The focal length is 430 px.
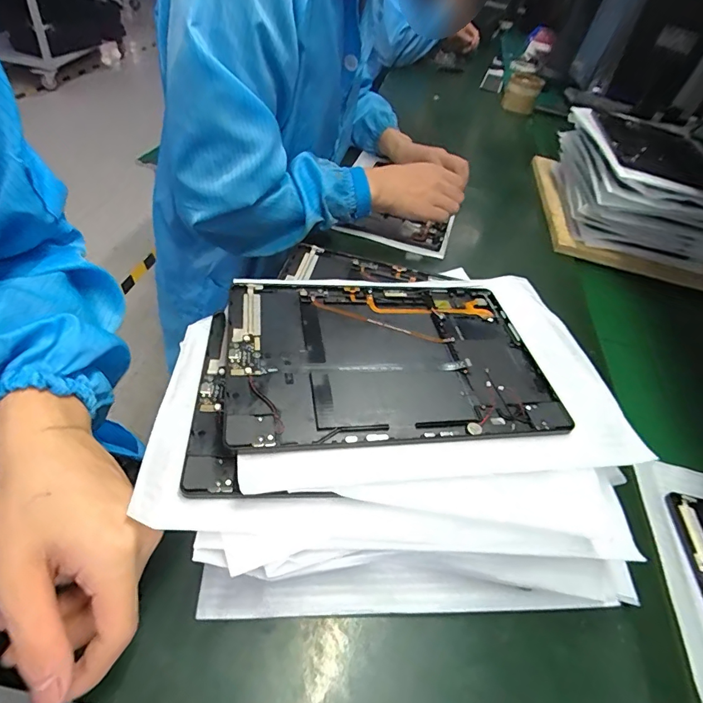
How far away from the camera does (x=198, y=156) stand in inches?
16.69

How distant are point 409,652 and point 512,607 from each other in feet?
0.241

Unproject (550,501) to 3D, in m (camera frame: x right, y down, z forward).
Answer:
(0.123, 0.093, 0.274)

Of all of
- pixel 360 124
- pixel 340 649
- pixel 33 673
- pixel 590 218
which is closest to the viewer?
pixel 33 673

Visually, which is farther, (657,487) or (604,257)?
(604,257)

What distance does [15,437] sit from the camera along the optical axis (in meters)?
0.235

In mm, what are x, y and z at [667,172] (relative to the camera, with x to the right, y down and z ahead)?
(350, -199, 483)

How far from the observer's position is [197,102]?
39.0 cm

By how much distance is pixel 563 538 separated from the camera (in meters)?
0.273

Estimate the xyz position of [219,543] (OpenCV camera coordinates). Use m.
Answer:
(-0.076, 0.110, 0.249)

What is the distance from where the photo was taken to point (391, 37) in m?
0.931

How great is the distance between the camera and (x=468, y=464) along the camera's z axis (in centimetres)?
27.2

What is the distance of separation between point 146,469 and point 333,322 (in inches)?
6.59

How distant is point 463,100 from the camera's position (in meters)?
0.944

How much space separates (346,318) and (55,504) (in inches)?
8.83

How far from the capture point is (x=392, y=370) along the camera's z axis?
1.045 ft

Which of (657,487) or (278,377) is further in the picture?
(657,487)

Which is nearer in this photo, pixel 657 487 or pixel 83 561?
pixel 83 561

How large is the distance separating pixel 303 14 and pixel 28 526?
1.424 ft

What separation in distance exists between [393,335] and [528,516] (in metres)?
0.156

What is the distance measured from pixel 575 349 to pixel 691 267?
1.187 ft

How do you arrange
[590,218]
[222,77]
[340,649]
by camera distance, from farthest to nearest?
1. [590,218]
2. [222,77]
3. [340,649]

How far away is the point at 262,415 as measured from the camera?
10.70 inches
